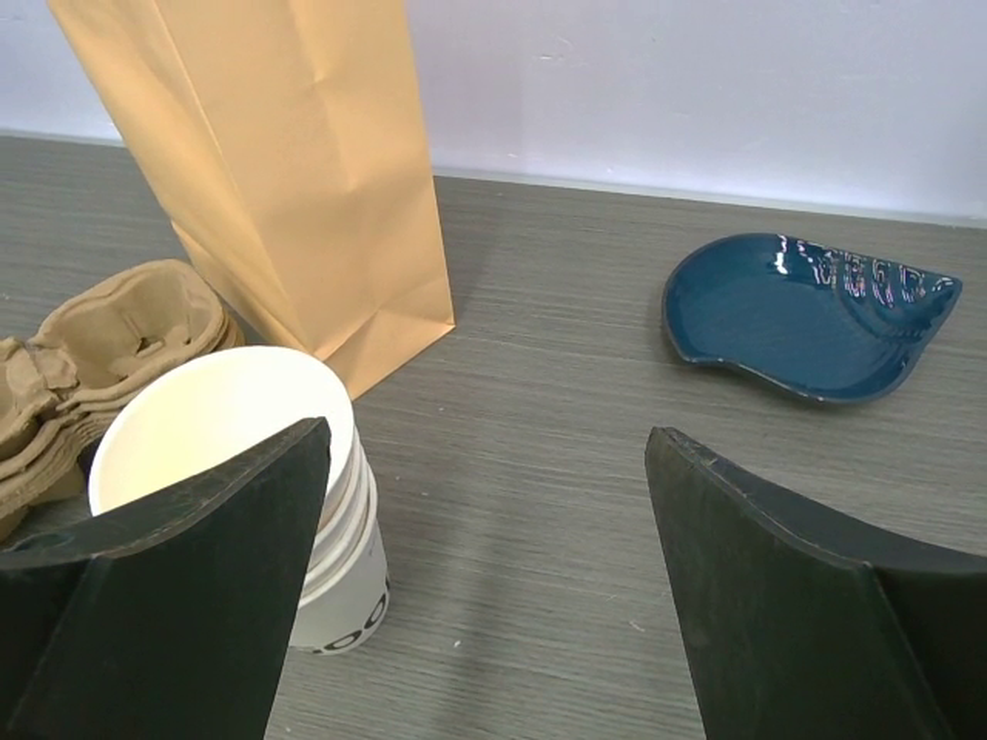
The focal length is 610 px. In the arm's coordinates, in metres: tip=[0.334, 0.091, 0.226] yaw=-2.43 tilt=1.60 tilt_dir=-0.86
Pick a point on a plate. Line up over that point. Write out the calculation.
Plate: at (835, 324)
Where the gripper would land: (511, 677)
Error right in the picture ≈ 0.236 m
Error up in the picture ≈ 0.225 m
Picture right, in the arm's axes = (cos(yaw), sin(yaw)) = (cos(-2.43), sin(-2.43)) = (-0.757, -0.653)
Picture up, in the arm's axes = (-sin(yaw), cos(yaw)) = (0.653, -0.757)
Move = error right * picture right + error up * picture up = 0.236 * (-0.757, -0.653) + 0.225 * (0.653, -0.757) = (-0.032, -0.324) m
Target = tip + move = (0.334, 0.091) + (-0.032, -0.324) = (0.302, -0.233) m
Length of the move = sqrt((-0.032)^2 + (-0.324)^2) = 0.326 m
Lined up before moving (within 0.02 m)? 0.326 >= 0.02, so no
